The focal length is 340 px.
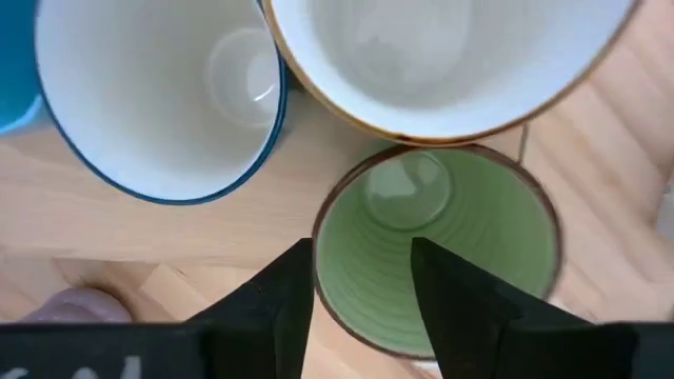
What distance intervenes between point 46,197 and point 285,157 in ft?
0.64

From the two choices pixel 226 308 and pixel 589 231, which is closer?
pixel 226 308

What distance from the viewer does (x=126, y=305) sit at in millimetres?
340

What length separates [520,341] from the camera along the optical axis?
0.06 meters

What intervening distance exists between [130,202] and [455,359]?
0.856ft

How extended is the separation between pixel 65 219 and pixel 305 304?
0.28 m

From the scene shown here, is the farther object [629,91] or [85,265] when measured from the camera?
[85,265]

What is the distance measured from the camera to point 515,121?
0.09 meters

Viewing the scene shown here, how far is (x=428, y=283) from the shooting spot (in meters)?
0.09

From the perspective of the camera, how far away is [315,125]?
0.23 metres

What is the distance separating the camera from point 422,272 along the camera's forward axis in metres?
0.10

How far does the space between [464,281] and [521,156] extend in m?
0.21

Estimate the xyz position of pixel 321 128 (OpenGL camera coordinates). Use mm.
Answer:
(-8, 43, -230)

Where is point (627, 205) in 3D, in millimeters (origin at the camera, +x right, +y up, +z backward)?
(230, -11, -264)

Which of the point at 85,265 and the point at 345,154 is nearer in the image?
the point at 345,154

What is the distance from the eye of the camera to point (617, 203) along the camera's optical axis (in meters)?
0.26

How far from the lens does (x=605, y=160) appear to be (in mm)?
251
